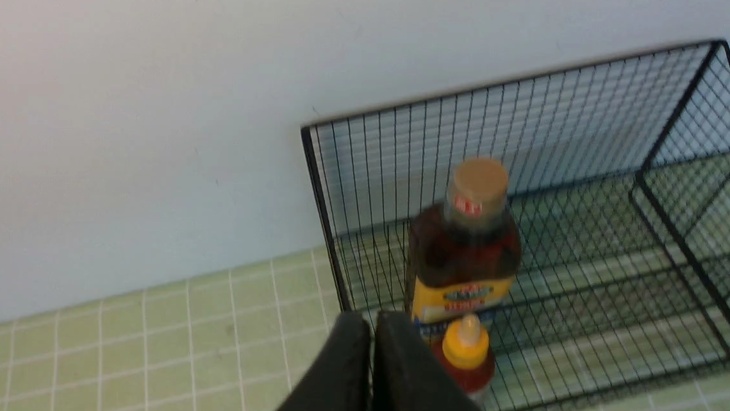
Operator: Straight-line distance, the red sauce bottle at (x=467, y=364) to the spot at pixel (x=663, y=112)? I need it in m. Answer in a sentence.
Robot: The straight-line distance between the red sauce bottle at (x=467, y=364) and the spot at pixel (x=663, y=112) is 0.377 meters.
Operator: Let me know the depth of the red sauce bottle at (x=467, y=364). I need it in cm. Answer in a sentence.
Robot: In camera coordinates, the red sauce bottle at (x=467, y=364) has a depth of 40.4 centimeters.
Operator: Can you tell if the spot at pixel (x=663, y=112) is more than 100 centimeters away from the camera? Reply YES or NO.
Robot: NO
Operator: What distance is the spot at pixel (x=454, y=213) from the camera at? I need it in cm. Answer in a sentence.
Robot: The estimated depth of the spot at pixel (x=454, y=213) from the camera is 37.2 centimeters.
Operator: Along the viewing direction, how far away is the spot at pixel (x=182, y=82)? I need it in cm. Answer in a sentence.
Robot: The estimated depth of the spot at pixel (x=182, y=82) from the camera is 41.2 centimeters.
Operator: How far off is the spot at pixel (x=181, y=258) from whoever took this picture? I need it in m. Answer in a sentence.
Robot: Seen from the camera, the spot at pixel (x=181, y=258) lies at a depth of 0.617 meters.
